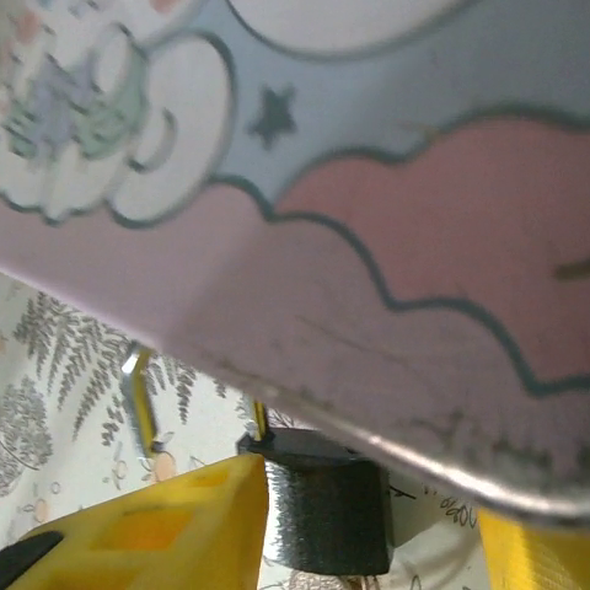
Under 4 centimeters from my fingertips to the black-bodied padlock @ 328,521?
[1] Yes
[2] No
1

